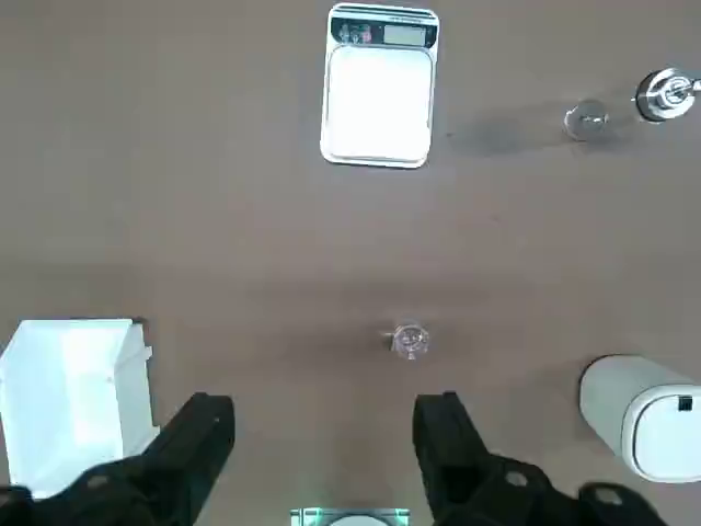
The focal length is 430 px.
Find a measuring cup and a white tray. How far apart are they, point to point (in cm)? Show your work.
Measuring cup: at (408, 341), depth ≈ 65.5 cm
White tray: at (71, 400), depth ≈ 66.3 cm
Difference across the image ≈ 53.8 cm
Depth difference = 66.3 − 65.5 = 0.8 cm
Straight-line distance = √(difference across the image² + depth difference²) = √(53.8² + 0.8²) = 53.8 cm
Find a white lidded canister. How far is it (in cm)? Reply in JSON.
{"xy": [641, 416], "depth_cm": 53.2}
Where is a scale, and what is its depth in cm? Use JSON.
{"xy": [380, 92], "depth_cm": 55.9}
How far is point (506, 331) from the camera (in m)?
0.653
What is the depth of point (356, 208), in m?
0.617
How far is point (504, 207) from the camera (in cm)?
61.9
